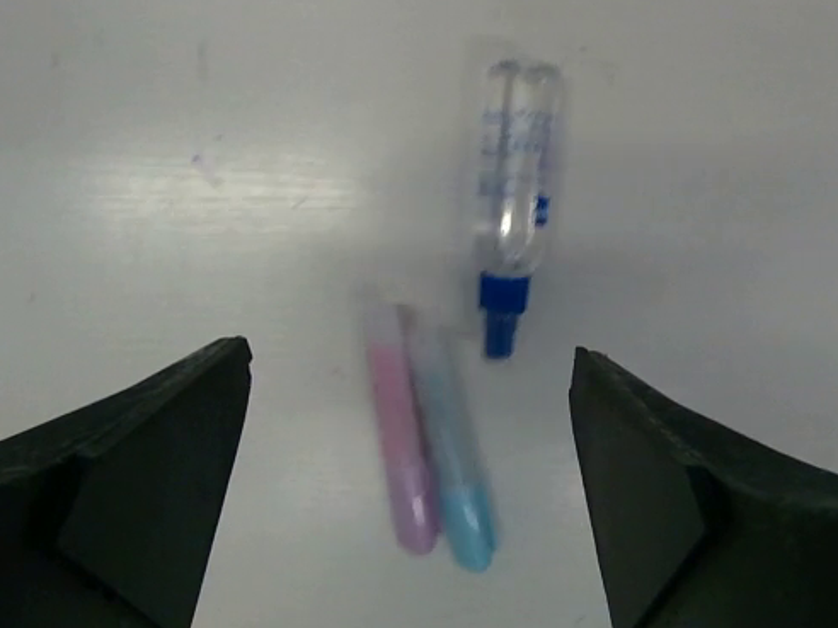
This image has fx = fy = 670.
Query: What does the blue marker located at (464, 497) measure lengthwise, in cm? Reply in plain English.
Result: It's about 11.9 centimetres long.
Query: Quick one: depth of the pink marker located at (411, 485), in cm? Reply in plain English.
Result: The camera is 30.4 centimetres from the pink marker located at (411, 485).
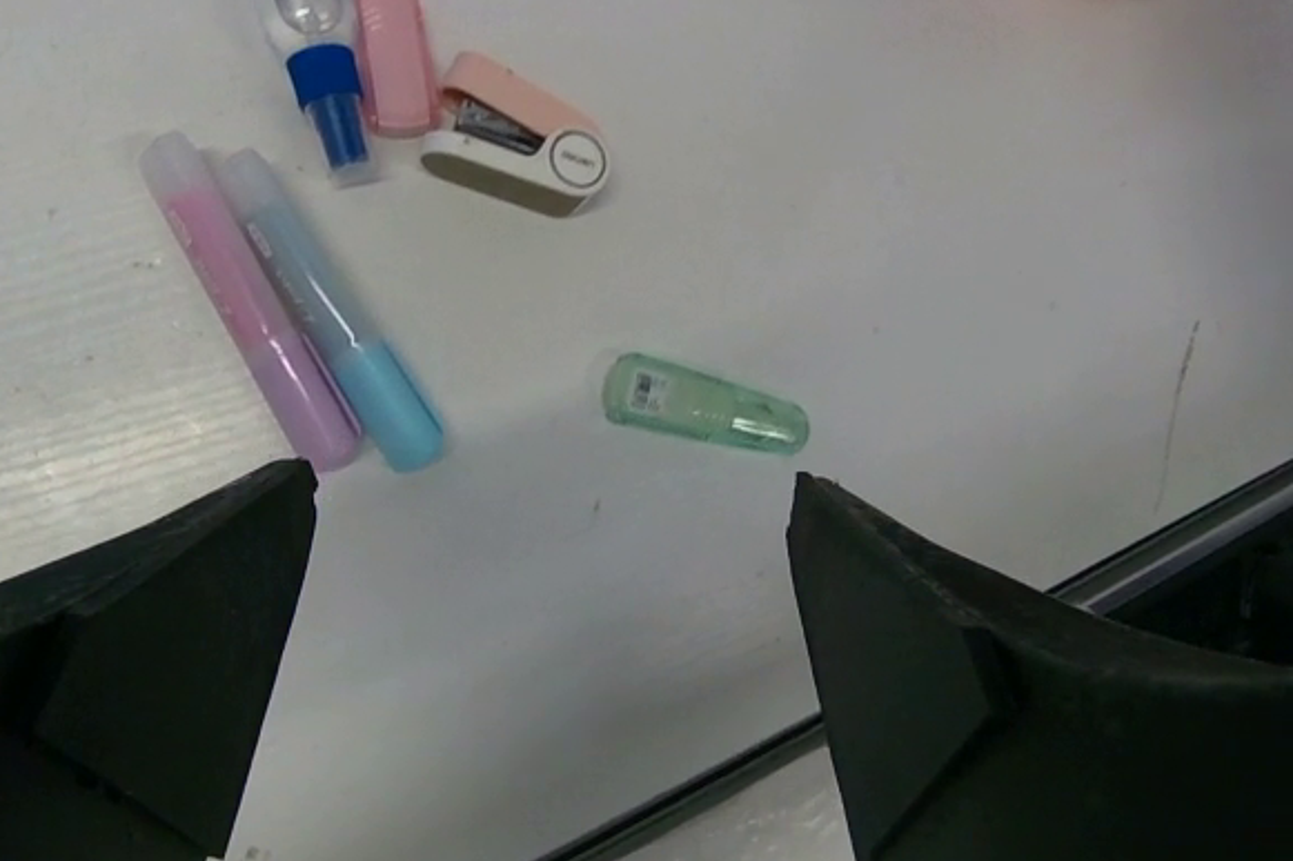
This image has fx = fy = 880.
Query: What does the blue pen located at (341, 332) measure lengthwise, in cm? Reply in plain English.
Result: It's about 11.8 centimetres long.
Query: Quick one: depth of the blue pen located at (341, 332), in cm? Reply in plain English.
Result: The camera is 28.4 centimetres from the blue pen located at (341, 332).
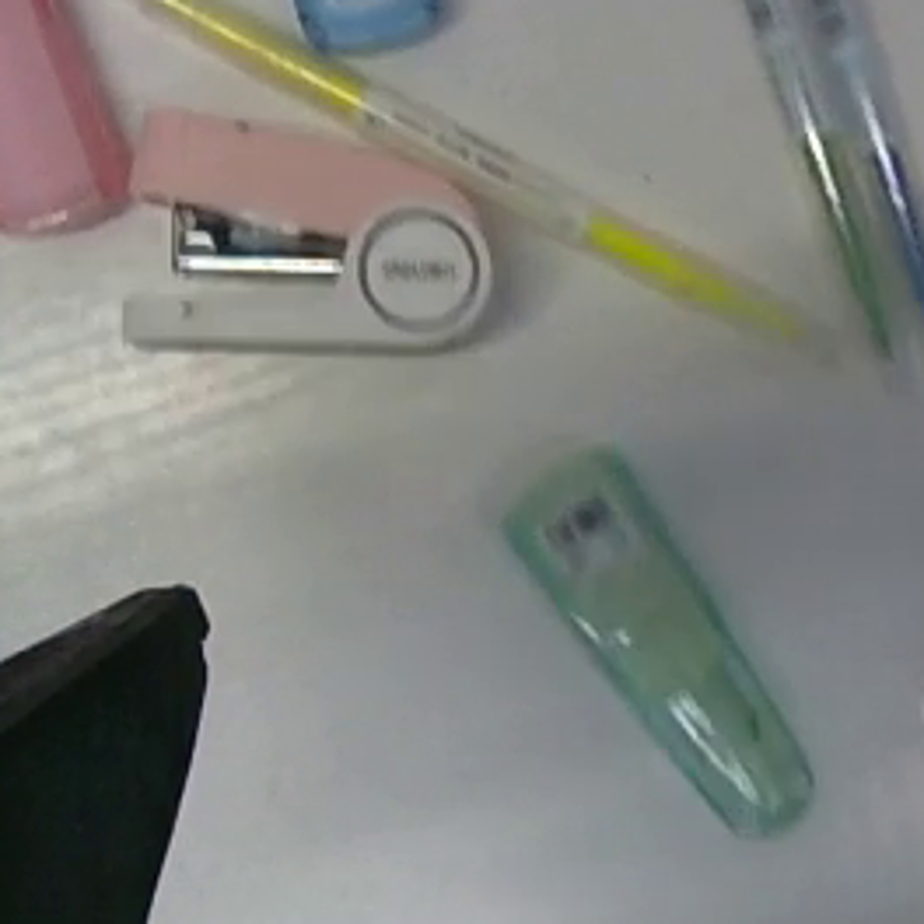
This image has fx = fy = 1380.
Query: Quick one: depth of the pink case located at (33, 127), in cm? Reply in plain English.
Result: The camera is 24.1 centimetres from the pink case located at (33, 127).
